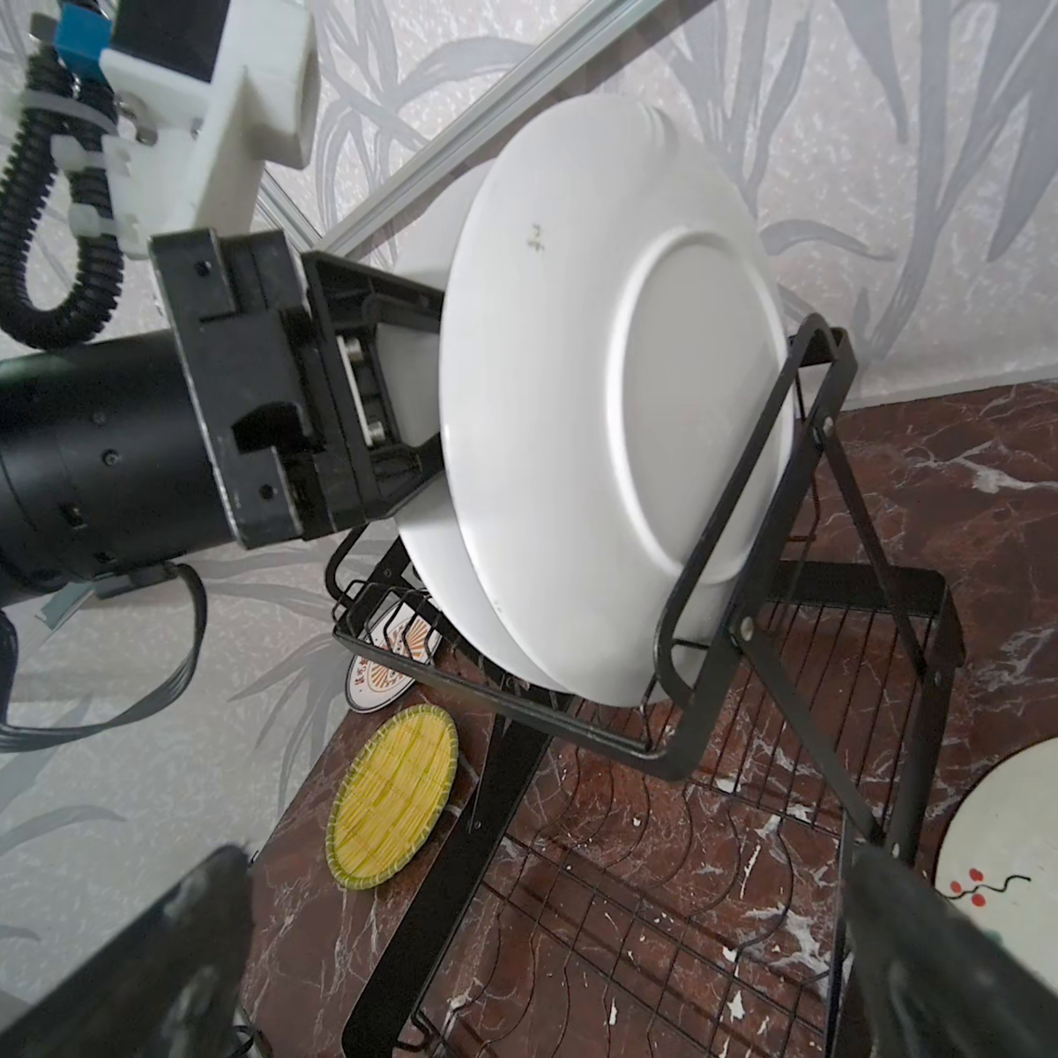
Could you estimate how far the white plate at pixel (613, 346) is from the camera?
17.2 cm
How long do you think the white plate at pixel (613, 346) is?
16.5 cm
